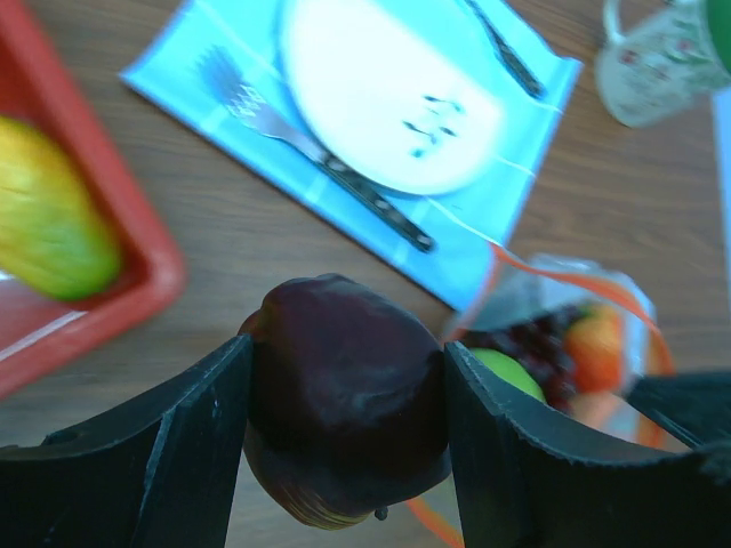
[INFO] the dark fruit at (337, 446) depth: 12.0 cm.
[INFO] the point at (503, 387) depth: 10.1 cm.
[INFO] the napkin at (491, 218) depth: 40.1 cm.
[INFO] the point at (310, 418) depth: 12.2 cm.
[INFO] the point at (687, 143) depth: 57.0 cm.
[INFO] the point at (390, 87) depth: 36.2 cm.
